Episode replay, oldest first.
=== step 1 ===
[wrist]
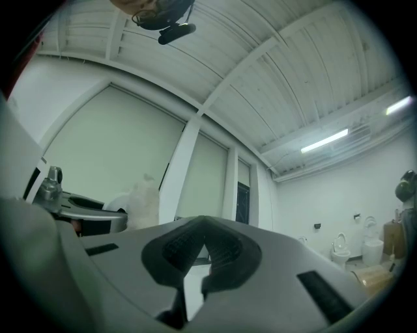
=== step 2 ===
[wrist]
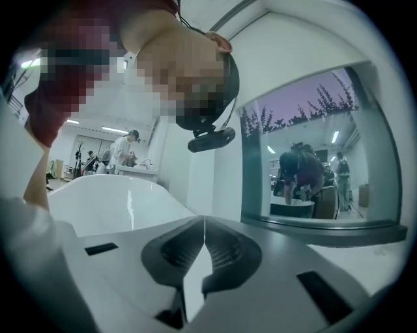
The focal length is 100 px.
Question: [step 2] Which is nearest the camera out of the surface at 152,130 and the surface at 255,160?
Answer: The surface at 255,160.

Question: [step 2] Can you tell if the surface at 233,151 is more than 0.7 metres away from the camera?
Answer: No.

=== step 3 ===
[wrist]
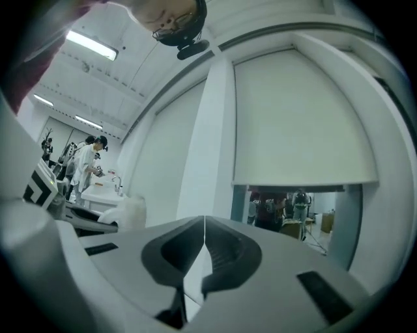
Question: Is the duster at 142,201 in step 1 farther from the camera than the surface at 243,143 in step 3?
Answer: No.

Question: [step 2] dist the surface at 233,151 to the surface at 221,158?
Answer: About 0.10 metres.

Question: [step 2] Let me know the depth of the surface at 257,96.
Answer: About 0.41 metres.

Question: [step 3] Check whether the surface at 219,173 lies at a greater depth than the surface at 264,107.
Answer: No.

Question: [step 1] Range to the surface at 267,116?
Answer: About 1.54 metres.

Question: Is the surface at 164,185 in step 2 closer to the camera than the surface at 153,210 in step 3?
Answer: No.

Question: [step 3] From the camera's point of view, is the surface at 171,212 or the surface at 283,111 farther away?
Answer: The surface at 171,212.

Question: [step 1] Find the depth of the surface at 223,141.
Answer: About 1.93 metres.

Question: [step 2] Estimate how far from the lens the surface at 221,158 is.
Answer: About 0.40 metres.

